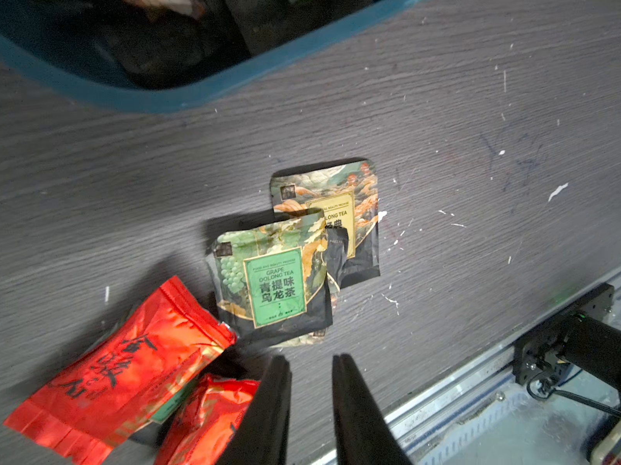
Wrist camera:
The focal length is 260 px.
pixel (264,415) camera distance ... 7 cm
the yellow-label sachet at (330,225) distance from viewpoint ... 18 cm
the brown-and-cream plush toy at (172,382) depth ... Brown-and-cream plush toy not found
distance from camera to pixel (267,395) ... 8 cm
long red foil packet in frame ... True
